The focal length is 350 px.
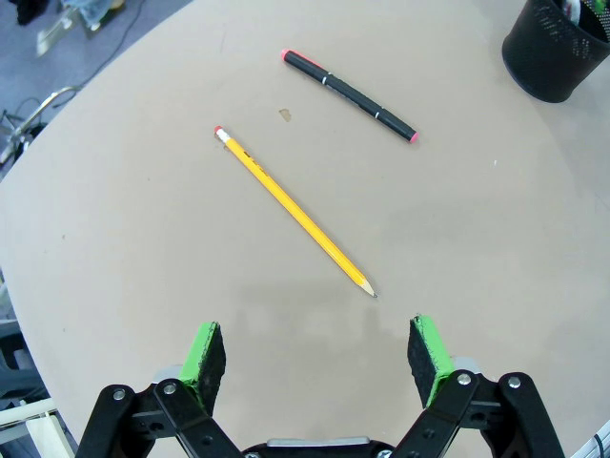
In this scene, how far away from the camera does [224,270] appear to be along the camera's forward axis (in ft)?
0.855

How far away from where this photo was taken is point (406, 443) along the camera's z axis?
0.071m

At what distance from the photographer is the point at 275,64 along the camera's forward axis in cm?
27.5

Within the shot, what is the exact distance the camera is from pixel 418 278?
0.238m

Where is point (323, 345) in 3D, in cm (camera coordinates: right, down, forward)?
(1.4, 8.2, 24.3)

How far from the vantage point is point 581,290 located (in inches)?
8.46

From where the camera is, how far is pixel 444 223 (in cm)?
24.0

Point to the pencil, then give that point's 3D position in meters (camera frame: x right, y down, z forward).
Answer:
[294,211], at (-0.008, -0.016, 0.252)

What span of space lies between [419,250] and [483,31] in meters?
0.217

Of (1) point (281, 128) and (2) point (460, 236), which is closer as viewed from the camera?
(2) point (460, 236)

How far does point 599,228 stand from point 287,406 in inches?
11.81

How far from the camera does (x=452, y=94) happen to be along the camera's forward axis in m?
0.249

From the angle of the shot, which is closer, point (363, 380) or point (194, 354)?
point (194, 354)

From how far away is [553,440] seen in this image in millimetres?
61

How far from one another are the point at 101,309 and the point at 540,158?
1.328ft

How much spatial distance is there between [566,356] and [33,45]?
2874mm

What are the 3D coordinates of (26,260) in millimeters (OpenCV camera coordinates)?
(-313, 30, 297)

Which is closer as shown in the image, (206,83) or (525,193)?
(525,193)
